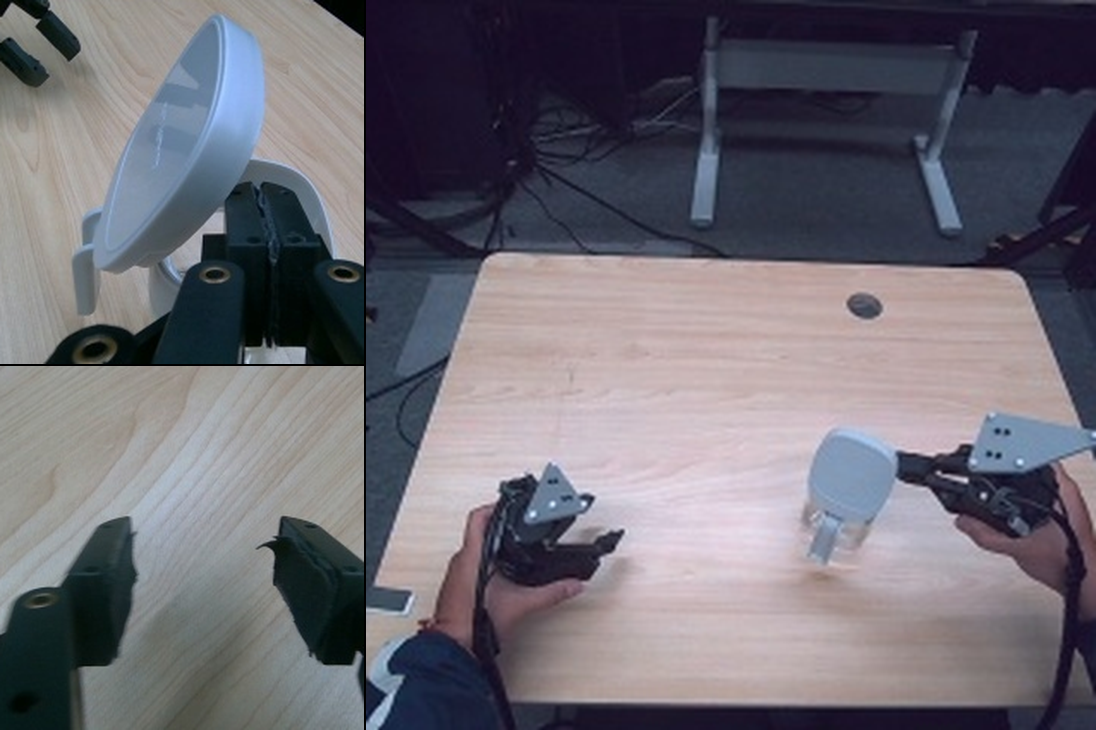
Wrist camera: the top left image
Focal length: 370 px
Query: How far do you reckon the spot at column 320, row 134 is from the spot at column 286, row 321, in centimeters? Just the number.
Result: 32
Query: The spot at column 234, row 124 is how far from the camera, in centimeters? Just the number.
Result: 8
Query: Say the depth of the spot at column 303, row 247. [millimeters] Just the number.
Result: 76
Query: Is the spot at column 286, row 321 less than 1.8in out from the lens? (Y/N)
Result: N
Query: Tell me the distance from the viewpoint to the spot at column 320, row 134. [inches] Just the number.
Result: 14
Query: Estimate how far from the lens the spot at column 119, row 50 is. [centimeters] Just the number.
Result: 44
